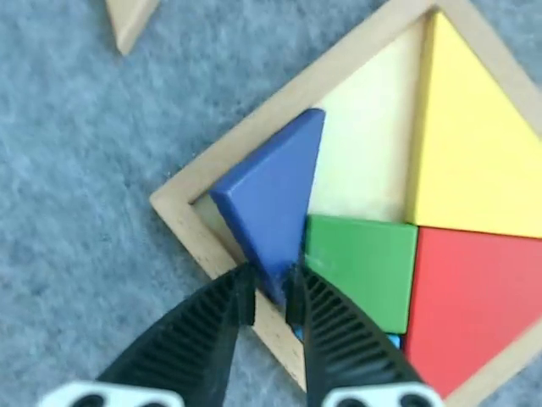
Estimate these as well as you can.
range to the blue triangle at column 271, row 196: 0.12 metres
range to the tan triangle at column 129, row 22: 0.12 metres
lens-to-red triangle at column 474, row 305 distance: 0.13 metres
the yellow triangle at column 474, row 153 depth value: 0.13 metres
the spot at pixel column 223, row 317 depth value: 0.10 metres
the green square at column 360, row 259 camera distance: 0.13 metres
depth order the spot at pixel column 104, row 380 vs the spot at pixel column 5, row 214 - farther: The spot at pixel column 5, row 214
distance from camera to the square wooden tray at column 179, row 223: 0.13 metres
